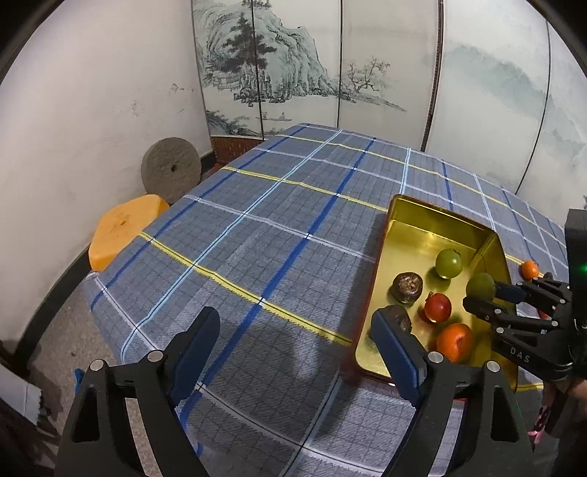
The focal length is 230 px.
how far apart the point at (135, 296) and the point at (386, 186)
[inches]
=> 17.0 inches.
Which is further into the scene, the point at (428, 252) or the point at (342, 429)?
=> The point at (428, 252).
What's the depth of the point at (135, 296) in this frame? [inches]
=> 8.9 inches.
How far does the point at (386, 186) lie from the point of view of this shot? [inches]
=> 14.9 inches.
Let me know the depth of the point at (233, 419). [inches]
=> 5.7 inches.
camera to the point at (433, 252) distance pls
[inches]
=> 10.4 inches.
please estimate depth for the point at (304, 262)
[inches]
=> 10.3 inches.
